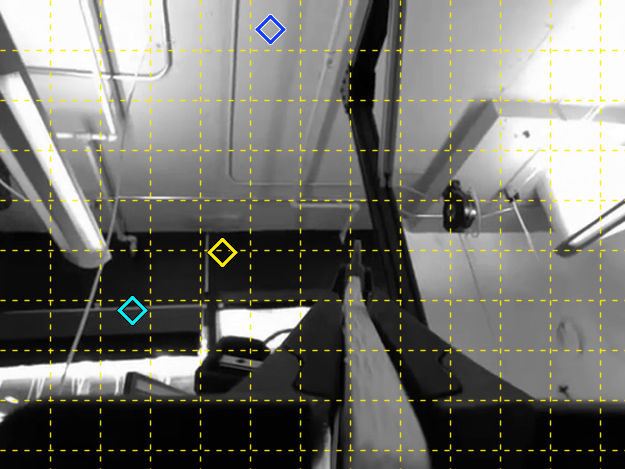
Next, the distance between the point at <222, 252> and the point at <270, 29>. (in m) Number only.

1.94

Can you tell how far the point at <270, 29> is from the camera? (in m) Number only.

2.05

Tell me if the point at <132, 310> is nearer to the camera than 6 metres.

Yes.

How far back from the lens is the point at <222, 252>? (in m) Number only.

3.52

